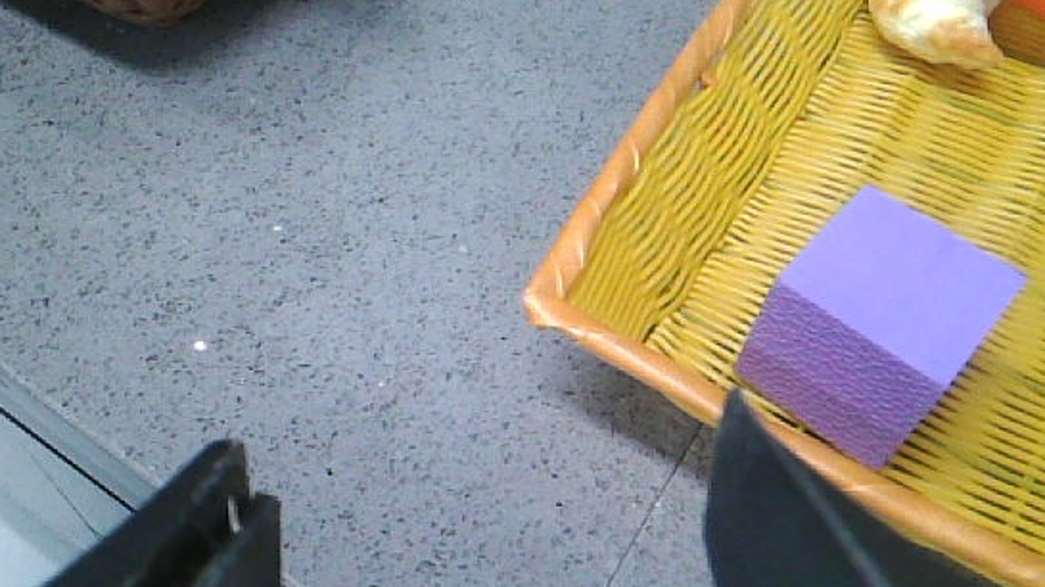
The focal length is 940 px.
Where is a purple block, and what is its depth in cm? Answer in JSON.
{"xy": [877, 317], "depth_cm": 30.0}
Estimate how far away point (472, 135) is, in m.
0.442
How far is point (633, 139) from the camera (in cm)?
35.1
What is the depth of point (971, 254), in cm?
31.7
